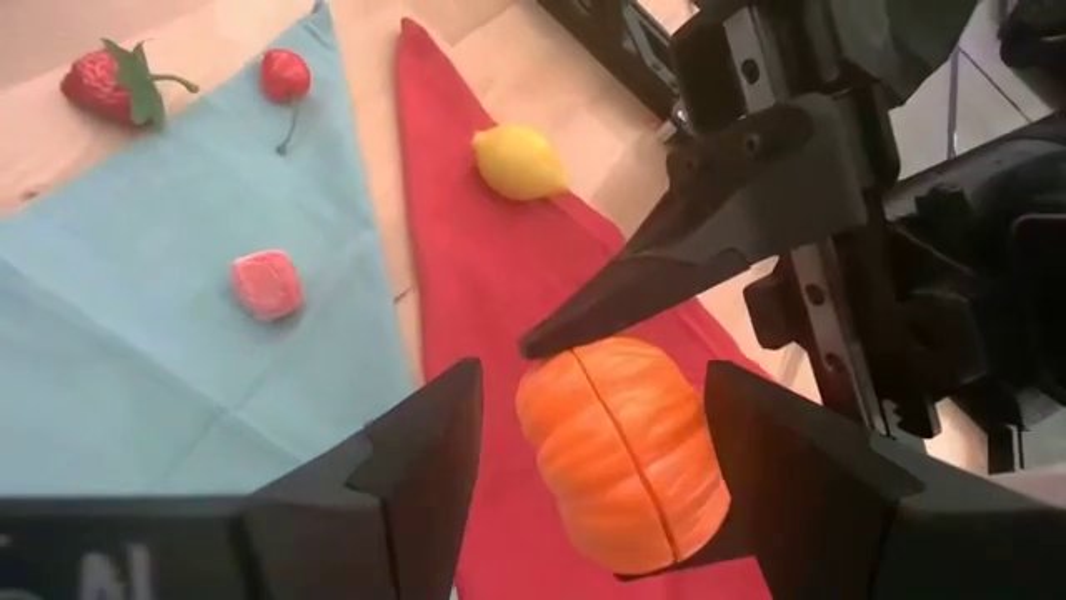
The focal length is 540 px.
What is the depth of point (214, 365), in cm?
23.0
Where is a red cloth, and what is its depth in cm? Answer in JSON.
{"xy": [508, 255], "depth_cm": 31.8}
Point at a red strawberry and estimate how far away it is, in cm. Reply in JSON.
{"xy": [109, 80], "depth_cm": 23.1}
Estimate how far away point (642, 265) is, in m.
0.134
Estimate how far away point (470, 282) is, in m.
0.300
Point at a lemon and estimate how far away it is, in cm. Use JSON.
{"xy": [520, 164], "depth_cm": 31.3}
